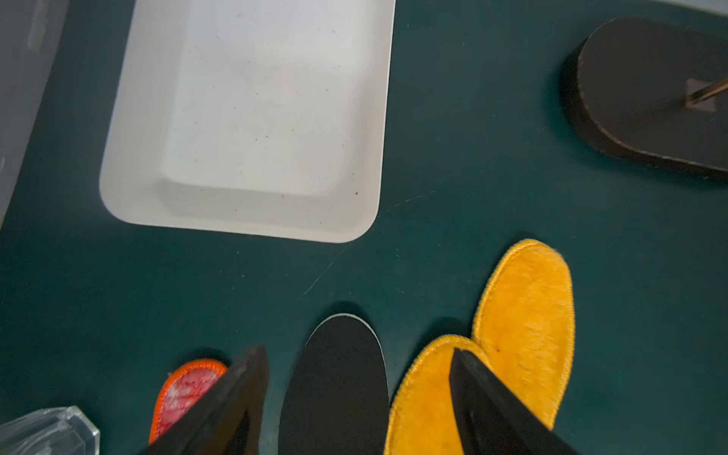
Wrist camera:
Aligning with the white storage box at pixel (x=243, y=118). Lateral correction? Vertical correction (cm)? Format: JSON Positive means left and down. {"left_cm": 10.1, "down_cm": -6.3}
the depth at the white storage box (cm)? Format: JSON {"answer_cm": 22.0}
